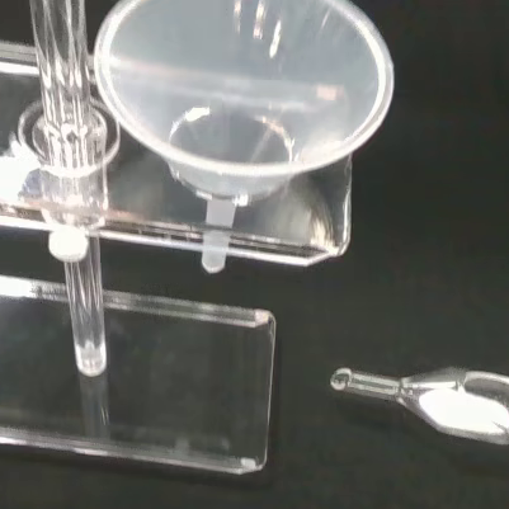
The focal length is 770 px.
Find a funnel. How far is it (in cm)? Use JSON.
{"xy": [253, 93], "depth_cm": 27.2}
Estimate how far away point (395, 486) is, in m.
0.40
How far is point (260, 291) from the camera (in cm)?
46.3
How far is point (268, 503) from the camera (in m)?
0.39
